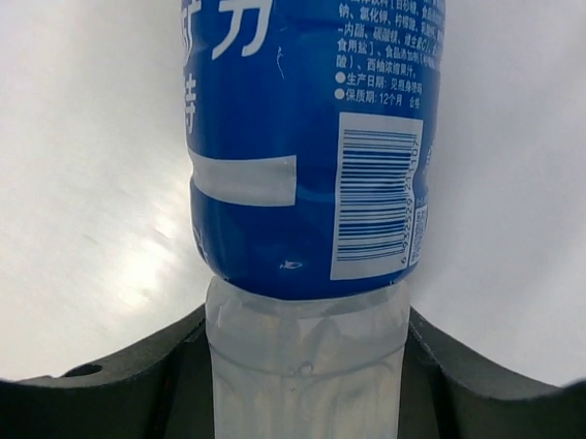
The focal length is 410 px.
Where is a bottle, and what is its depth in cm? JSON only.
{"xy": [308, 371], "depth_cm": 9.3}
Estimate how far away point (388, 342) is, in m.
0.098
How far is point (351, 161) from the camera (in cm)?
7.6
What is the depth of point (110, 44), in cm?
12.3
